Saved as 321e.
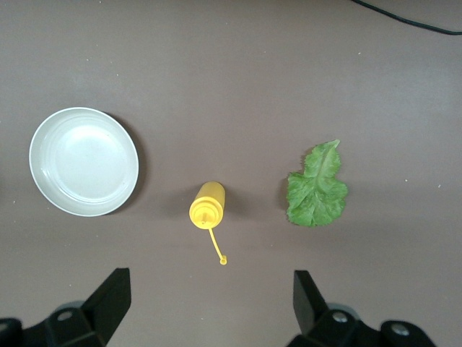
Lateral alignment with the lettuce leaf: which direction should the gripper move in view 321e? right
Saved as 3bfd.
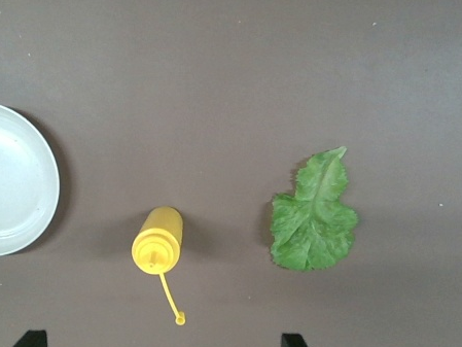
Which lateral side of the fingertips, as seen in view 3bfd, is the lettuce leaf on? right
